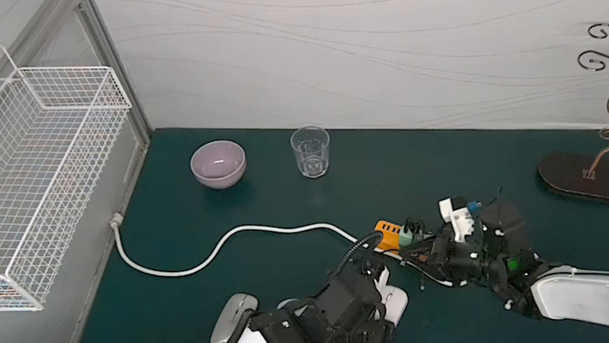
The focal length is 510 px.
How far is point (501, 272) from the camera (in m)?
0.749
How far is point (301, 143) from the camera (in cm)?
115.0
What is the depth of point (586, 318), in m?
0.620
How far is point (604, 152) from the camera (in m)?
1.069
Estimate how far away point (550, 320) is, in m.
0.686
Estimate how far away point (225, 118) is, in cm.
122.6
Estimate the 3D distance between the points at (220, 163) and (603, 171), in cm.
84.1
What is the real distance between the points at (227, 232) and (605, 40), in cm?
81.8
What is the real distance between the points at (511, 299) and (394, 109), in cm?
60.9
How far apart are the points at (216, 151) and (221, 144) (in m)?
0.018
